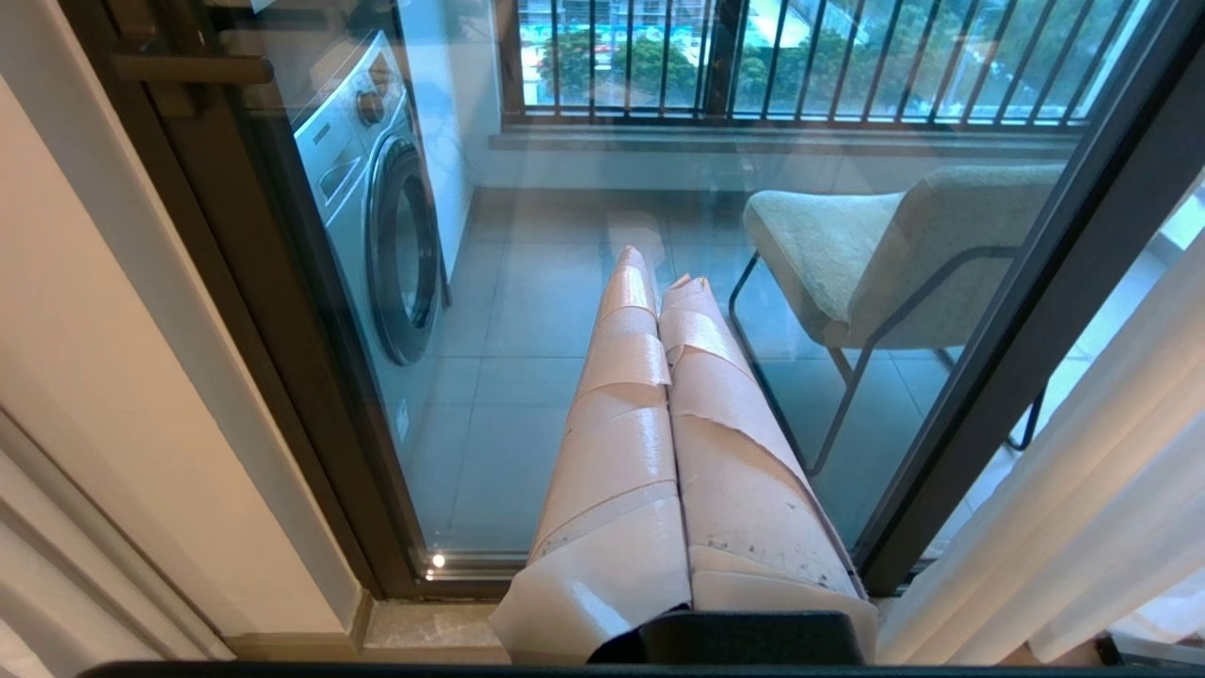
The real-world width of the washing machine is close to 12 cm.
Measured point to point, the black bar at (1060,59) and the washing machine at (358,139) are 65 cm apart.
